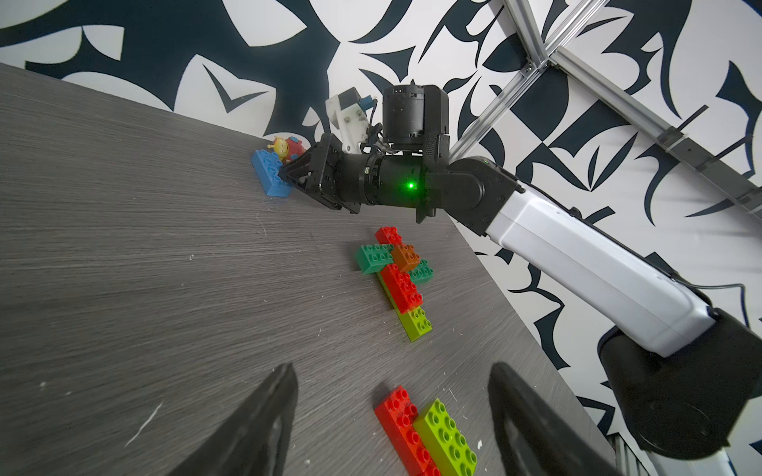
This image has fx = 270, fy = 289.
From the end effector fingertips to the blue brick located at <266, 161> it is 36.1 centimeters.
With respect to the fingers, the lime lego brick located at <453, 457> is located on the right.
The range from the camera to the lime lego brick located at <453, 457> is 25.3 centimeters.
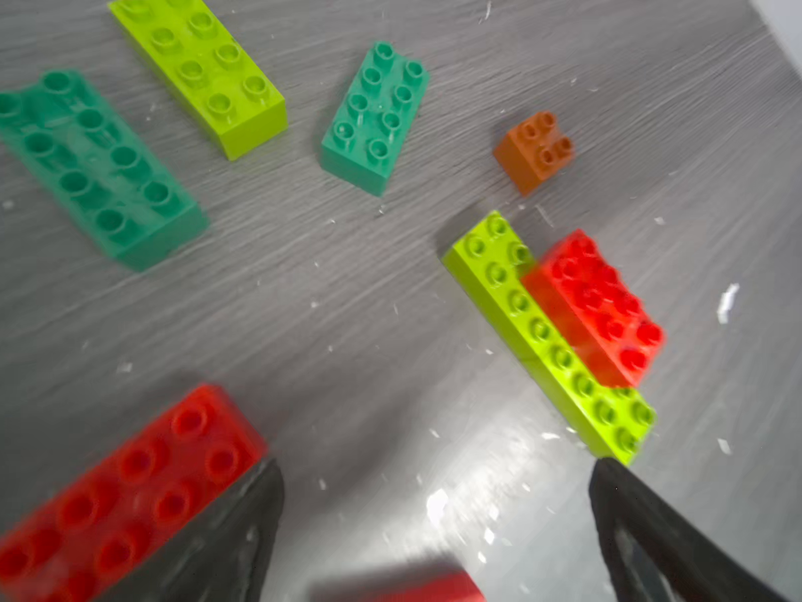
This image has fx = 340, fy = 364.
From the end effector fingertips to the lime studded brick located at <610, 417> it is 10.7 centimeters.
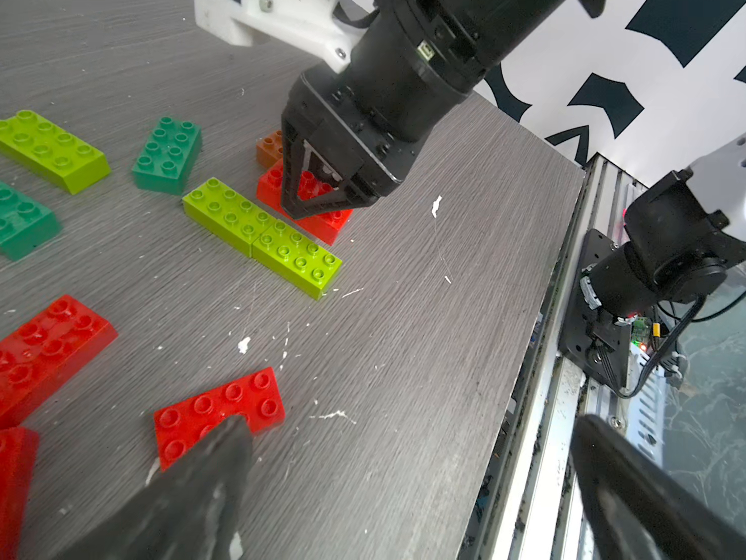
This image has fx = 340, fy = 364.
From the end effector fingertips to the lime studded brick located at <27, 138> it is 33.0 centimeters.
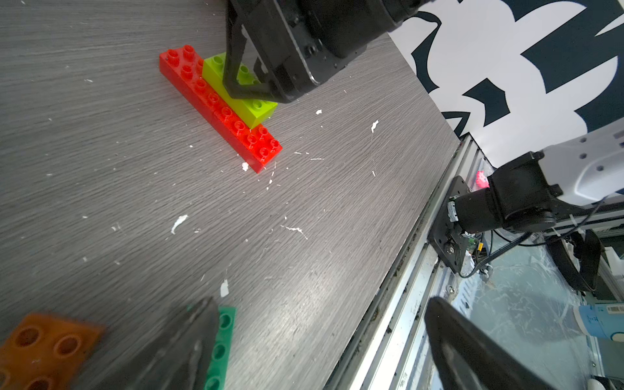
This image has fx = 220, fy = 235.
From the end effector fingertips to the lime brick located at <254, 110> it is 16.7 centimeters.
